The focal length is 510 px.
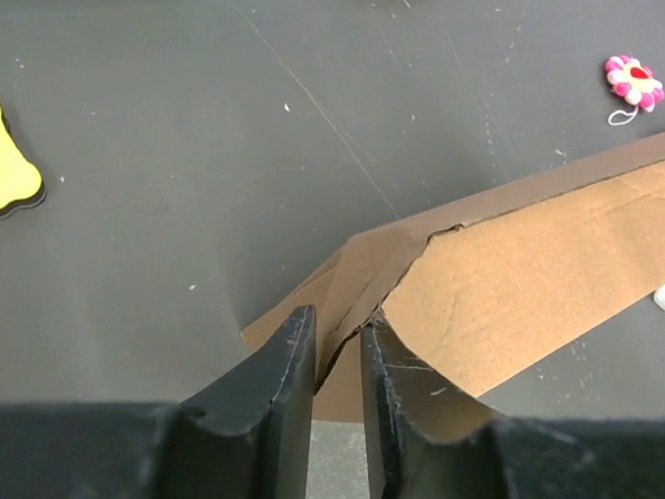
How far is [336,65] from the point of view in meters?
0.42

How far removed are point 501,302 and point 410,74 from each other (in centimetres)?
32.3

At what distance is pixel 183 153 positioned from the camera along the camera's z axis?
1.161 feet

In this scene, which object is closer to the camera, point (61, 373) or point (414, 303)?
point (414, 303)

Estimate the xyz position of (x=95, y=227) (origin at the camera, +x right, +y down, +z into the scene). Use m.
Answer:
(-0.150, -0.014, 0.318)

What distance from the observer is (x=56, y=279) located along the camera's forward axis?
0.30 meters

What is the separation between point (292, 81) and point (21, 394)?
28.6cm

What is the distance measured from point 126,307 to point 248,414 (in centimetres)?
26.3

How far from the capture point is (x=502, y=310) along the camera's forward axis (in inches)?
7.05

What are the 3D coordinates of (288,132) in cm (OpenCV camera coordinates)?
(-3.4, -8.9, 38.9)

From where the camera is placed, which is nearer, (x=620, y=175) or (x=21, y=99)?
(x=620, y=175)

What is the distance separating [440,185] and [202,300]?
0.22 m

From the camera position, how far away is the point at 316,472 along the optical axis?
0.32m

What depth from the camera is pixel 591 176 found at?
0.21 meters

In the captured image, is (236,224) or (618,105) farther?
(618,105)

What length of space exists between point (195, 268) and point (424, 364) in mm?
258

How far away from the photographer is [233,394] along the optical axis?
84mm

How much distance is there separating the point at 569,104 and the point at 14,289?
1.682 ft

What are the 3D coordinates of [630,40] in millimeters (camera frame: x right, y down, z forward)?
(350, -245, 590)

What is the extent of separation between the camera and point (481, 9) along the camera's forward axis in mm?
512

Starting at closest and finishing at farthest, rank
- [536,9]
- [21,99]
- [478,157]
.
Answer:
[21,99] < [478,157] < [536,9]

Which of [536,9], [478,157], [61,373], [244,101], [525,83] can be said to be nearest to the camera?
[61,373]

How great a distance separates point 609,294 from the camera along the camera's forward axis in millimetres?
203
